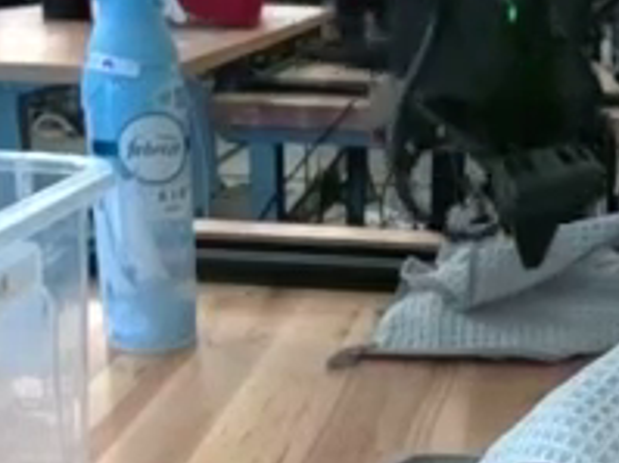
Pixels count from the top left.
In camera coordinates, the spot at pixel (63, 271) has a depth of 45 cm.
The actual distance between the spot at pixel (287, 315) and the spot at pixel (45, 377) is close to 29 cm.
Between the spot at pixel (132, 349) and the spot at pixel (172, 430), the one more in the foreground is the spot at pixel (172, 430).
